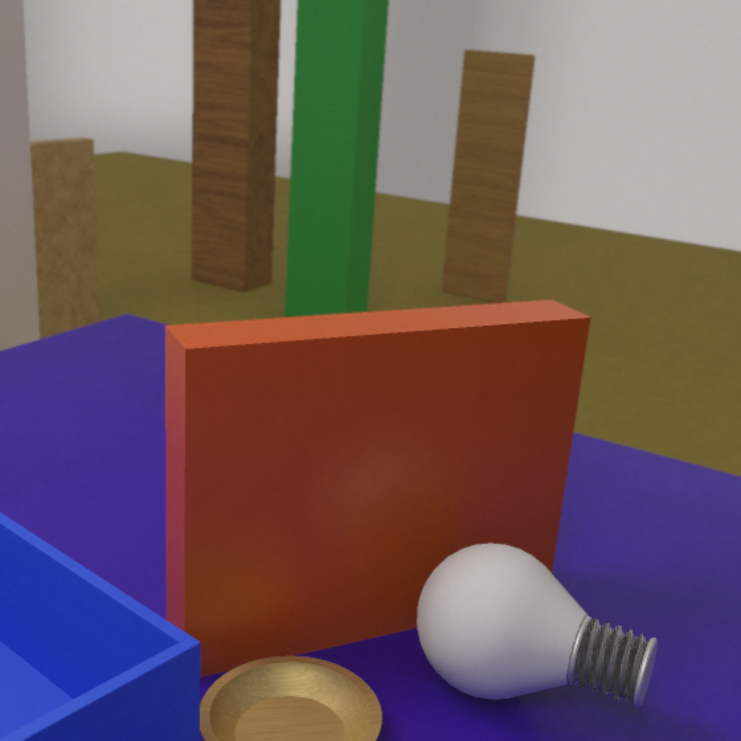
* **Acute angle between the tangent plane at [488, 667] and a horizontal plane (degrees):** 88°
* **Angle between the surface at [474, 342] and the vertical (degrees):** 0°
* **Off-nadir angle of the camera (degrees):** 71°
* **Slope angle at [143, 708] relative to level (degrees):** 90°
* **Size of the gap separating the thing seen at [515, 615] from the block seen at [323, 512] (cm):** 1.3 cm
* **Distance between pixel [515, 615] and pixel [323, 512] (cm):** 8.1 cm
